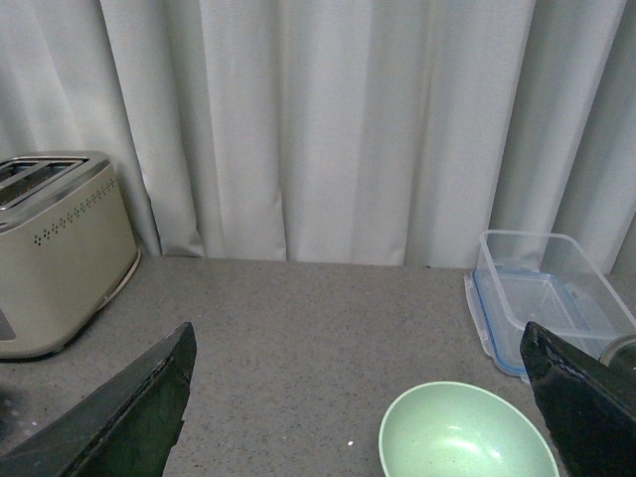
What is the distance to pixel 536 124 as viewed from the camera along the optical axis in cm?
53.9

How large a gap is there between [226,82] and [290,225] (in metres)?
0.228

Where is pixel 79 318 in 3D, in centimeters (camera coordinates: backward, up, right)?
(-49.4, -9.4, -30.0)

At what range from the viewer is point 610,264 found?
23.98 inches

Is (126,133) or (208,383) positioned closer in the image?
(208,383)

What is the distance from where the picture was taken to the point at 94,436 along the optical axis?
0.063 m

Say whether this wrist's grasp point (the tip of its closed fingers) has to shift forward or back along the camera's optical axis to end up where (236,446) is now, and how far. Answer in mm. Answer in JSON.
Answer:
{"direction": "forward", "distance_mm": 273}

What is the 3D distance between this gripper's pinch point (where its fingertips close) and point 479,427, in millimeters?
329

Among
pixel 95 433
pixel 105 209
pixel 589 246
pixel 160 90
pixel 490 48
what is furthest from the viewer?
pixel 589 246

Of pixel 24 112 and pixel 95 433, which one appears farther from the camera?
pixel 24 112

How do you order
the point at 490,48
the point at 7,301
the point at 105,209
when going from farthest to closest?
the point at 105,209, the point at 490,48, the point at 7,301

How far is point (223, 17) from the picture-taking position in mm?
459

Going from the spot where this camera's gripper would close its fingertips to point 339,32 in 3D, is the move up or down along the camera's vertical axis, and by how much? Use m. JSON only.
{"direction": "up", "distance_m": 0.277}

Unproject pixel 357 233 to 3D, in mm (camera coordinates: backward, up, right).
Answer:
(-609, 17, 60)

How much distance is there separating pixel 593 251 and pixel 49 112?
2.734ft

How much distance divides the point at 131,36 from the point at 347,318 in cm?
44.1

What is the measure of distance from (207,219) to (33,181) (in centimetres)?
23.3

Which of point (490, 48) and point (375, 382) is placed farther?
point (490, 48)

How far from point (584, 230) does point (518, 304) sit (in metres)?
0.171

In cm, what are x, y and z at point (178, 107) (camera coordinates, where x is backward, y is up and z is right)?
(-55.0, 19.0, -19.5)

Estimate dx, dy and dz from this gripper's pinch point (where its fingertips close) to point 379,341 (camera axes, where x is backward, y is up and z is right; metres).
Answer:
(-0.390, -0.098, 0.067)

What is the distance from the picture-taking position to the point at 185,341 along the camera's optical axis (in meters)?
0.093

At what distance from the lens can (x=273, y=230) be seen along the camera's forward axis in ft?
2.026

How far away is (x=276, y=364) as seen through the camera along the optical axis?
0.460m

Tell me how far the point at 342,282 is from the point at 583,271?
0.328 meters

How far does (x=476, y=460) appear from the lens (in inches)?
13.88

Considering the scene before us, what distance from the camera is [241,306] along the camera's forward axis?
21.65 inches
